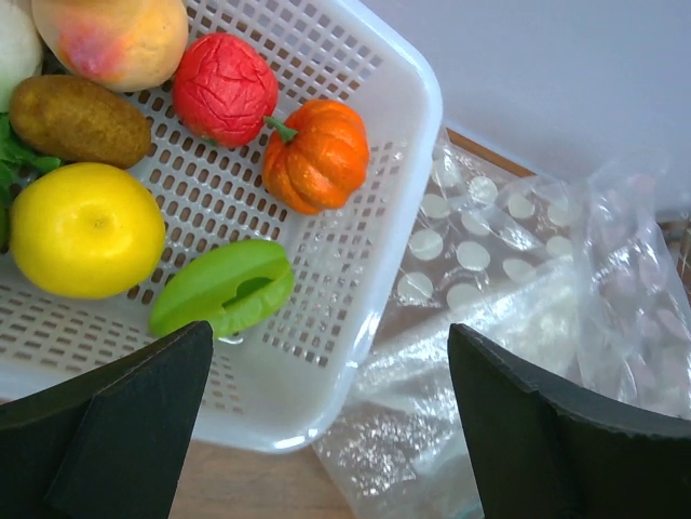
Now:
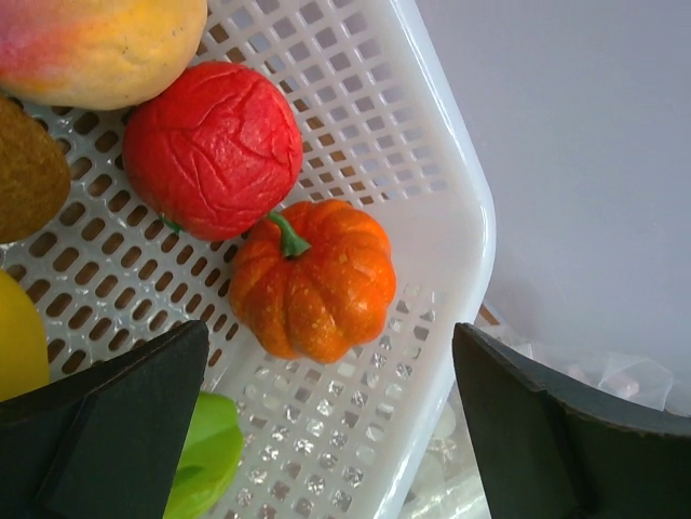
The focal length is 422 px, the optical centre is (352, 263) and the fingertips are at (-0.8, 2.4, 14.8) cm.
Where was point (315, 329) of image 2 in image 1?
[307, 178]
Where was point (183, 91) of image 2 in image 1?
[187, 58]
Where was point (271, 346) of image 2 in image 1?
[291, 202]
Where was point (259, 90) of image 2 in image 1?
[224, 41]
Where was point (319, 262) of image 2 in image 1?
[301, 138]
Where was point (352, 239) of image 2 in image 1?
[319, 116]
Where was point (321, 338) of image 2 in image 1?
[313, 184]
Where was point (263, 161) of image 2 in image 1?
[239, 82]
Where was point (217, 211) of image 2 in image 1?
[225, 120]
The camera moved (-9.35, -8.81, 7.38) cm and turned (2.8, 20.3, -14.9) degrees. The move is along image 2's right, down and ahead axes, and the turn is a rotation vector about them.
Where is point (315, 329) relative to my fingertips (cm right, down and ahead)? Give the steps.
In image 1: (307, 178)
Lens distortion: small
Without the rotation = (307, 178) rotated by (-2.8, -20.3, 14.9) degrees = (170, 162)
Disparity in y = 162 - 329 = -167 px
Pixels from centre = 162 - 263 = -101 px
Depth = (focal length * move down - pixels from centre * move ahead) / disparity = (422 * (-8.81) - (-101) * 7.38) / (-167) = (-3717.82 - (-745.38)) / (-167) = -2972.44 / (-167) = 17.8 cm
Right of the camera = (x - centre x) * depth / focal length = (315 - 352) * 17.8 / 422 = -1.6 cm
Down from the camera = (y - centre y) * depth / focal length = (329 - 263) * 17.8 / 422 = 2.8 cm
Offset = (right, down, depth) - fingertips = (-1.6, 2.8, 17.8) - (-0.8, 2.4, 14.8) = (-0.8, 0.4, 3.0) cm
If I closed now, would that point be between the fingertips? no
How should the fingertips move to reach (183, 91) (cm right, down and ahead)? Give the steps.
In image 1: (187, 58)
Lens distortion: small
Without the rotation = (187, 58) rotated by (-2.8, -20.3, 14.9) degrees = (62, -19)
Disparity in x = 62 - 183 = -121 px
Pixels from centre = 62 - 352 = -290 px
Depth = (focal length * move right - pixels from centre * move ahead) / disparity = (422 * (-9.35) - (-290) * 7.38) / (-121) = (-3945.7 - (-2140.2)) / (-121) = -1805.5 / (-121) = 14.9 cm
Right of the camera = (x - centre x) * depth / focal length = (183 - 352) * 14.9 / 422 = -6.0 cm
Down from the camera = (y - centre y) * depth / focal length = (91 - 263) * 14.9 / 422 = -6.1 cm
Offset = (right, down, depth) - fingertips = (-6.0, -6.1, 14.9) - (-0.8, 2.4, 14.8) = (-5.2, -8.5, 0.1) cm
If I closed now, would that point be between the fingertips? no
